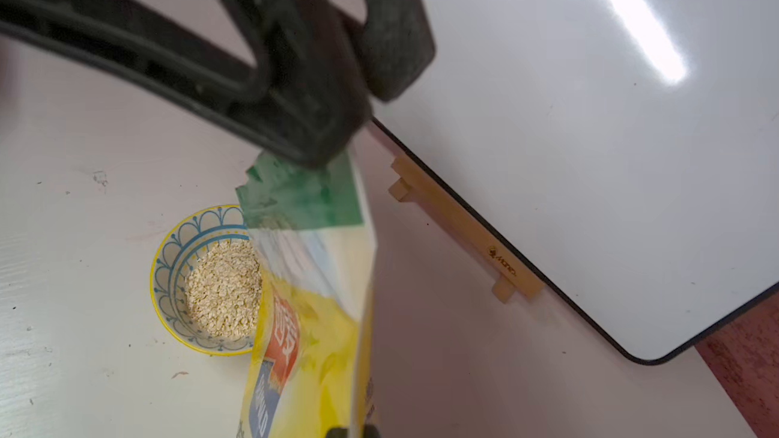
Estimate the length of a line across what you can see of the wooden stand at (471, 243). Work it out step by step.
Actual size: about 18.7 cm
Edge pixels: (391, 165), (528, 298)
Size in the image = sqrt((528 - 391)^2 + (298 - 165)^2) = 191 px
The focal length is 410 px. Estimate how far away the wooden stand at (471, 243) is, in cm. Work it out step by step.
Depth = focal length * actual size / size in the image = 410 * 18.7 / 191 = 40.1 cm
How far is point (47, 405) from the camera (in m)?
0.295
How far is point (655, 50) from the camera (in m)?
0.329
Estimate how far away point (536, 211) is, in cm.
39.9
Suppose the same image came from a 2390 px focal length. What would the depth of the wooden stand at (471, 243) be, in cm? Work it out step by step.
Depth = focal length * actual size / size in the image = 2390 * 18.7 / 191 = 234.0 cm
